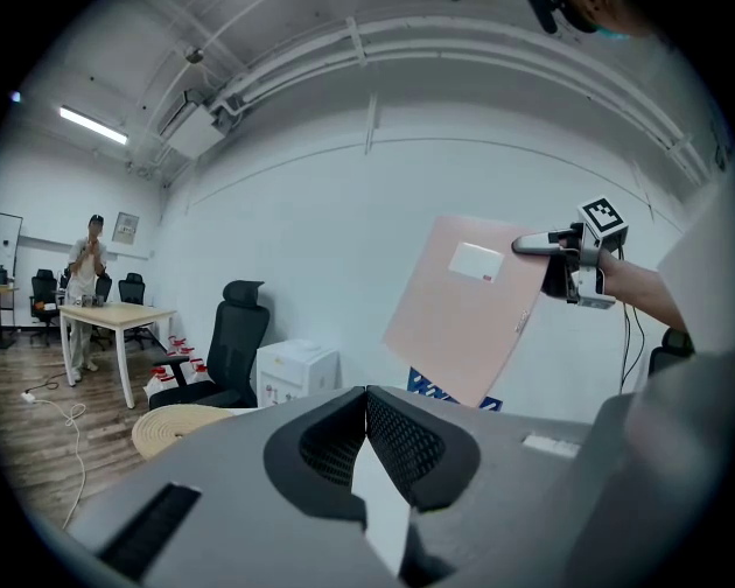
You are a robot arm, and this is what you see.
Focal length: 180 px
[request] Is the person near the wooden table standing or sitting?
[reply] Standing up
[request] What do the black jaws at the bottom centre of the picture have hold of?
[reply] They don't appear to be holding anything.
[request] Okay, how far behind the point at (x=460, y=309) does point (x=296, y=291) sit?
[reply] 76.1 cm.
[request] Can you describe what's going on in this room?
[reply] In a white-walled room with exposed pipes on the ceiling, a gripper fitted with a patterned marker cube is holding up a flat pink item with a white label. On the left, a person in a cap and light clothes stands behind a wooden table, with black office chairs nearby. A white cabinet-like unit and a round woven item are also in view, and a cable lies on the wood-look floor.
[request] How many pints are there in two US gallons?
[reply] 16 pints
